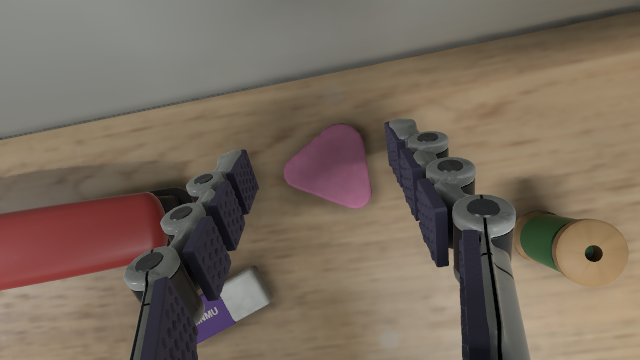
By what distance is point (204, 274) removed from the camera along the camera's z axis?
0.345ft

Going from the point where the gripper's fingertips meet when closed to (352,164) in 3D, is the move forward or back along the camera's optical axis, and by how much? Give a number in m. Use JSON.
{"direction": "forward", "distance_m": 0.038}

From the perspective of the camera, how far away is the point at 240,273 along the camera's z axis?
192 millimetres

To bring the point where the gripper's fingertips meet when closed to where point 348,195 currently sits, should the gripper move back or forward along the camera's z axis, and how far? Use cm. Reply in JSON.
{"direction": "forward", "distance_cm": 3.8}

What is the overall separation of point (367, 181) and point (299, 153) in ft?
0.13

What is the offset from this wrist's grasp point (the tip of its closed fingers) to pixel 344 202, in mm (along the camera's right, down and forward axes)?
(14, 15, 38)

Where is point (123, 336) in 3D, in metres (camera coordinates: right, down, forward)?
(-0.119, 0.095, 0.208)

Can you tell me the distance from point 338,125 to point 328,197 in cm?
4.0

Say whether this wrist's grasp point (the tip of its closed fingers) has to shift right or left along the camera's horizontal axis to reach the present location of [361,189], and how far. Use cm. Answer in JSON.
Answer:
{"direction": "right", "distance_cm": 2.3}

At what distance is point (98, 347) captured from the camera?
0.21 m

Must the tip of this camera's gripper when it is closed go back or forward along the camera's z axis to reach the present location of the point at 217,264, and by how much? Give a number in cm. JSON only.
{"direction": "back", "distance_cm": 3.7}

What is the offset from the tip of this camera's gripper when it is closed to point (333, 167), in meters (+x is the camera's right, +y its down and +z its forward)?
(0.008, -0.004, 0.039)

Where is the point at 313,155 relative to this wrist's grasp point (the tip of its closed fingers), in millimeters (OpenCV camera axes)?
(-3, -11, 40)

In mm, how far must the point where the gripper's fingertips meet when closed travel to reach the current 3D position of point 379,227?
62

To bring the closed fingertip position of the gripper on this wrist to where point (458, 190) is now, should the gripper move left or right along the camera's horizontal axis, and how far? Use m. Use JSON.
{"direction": "right", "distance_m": 0.042}

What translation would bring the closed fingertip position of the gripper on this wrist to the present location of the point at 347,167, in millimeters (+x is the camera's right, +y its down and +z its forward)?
(16, -4, 38)

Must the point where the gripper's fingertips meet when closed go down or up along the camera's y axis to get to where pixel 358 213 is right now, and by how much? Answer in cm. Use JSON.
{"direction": "down", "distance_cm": 2.2}

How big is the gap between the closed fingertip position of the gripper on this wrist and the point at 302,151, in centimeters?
4.4

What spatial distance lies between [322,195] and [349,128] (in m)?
0.04

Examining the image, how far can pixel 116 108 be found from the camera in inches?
7.89
